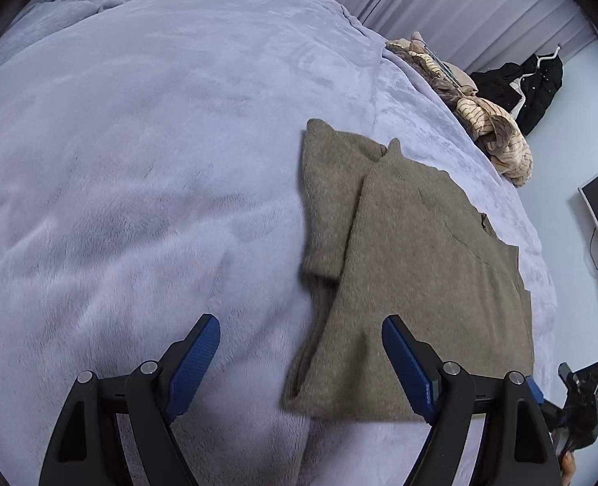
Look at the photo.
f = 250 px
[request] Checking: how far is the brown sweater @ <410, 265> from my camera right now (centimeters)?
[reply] Approx. 17.9 cm.
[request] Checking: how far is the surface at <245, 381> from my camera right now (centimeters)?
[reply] Approx. 11.0 cm.
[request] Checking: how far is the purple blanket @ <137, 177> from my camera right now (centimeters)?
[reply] Approx. 12.3 cm.
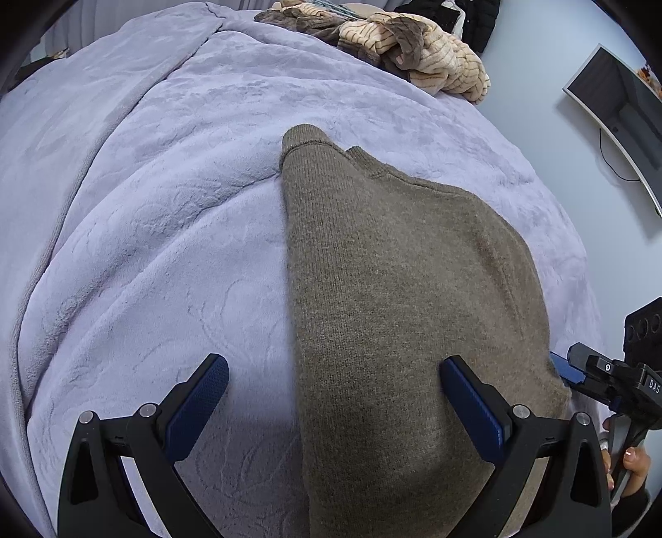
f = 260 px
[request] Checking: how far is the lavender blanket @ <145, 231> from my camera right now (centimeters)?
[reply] Approx. 12.3 cm.
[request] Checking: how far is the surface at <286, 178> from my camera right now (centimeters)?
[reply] Approx. 14.2 cm.
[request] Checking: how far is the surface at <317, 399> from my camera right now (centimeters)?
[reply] Approx. 8.9 cm.
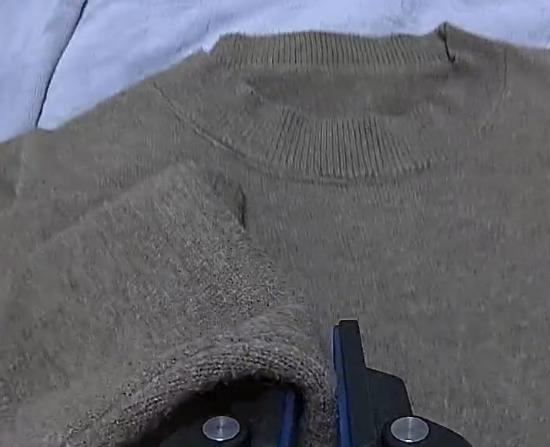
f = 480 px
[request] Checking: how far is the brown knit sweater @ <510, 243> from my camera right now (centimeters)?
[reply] Approx. 16.3 cm.
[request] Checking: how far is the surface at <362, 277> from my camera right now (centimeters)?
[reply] Approx. 16.1 cm.
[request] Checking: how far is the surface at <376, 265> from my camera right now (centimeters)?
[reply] Approx. 16.3 cm.
